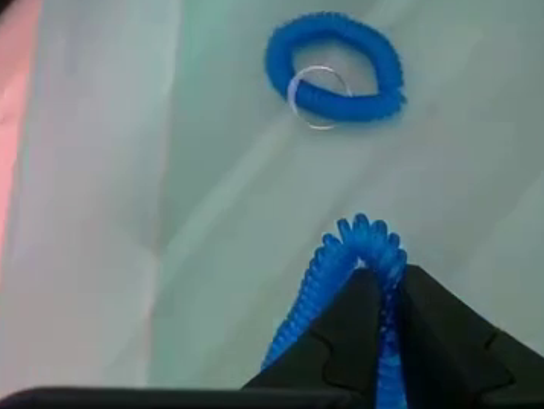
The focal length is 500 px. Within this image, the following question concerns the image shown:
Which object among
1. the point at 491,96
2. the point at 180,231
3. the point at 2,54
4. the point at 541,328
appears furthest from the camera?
the point at 2,54

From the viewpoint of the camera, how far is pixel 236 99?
0.678 ft

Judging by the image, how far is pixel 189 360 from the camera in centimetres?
18.9

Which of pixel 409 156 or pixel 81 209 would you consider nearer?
pixel 409 156

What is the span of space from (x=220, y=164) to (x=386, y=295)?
0.407 ft

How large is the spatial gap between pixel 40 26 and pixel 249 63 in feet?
0.346

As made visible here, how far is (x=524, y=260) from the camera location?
0.164 m

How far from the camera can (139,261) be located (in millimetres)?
202

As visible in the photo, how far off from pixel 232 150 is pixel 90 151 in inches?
2.37

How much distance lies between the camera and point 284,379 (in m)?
0.059

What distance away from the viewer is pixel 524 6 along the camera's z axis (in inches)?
7.16

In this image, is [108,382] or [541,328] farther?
[108,382]

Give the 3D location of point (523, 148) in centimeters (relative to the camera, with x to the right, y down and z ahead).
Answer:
(9.2, -2.0, 17.2)

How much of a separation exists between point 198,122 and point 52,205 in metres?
0.070

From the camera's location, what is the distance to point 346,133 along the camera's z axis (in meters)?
0.191

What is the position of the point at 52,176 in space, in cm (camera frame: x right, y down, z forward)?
(-9.2, -1.2, 22.0)

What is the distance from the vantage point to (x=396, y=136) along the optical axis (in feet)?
0.610
